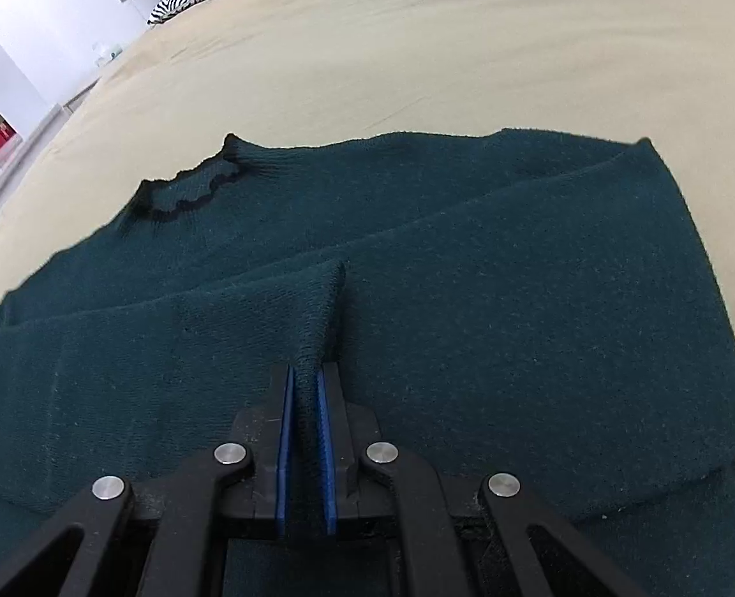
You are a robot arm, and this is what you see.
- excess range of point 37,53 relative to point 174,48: 19.0 in
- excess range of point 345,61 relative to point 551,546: 9.7 in
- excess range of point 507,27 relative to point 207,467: 7.8 in
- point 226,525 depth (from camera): 2.5 in
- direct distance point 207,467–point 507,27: 14.5 in
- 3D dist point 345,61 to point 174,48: 20.4 in
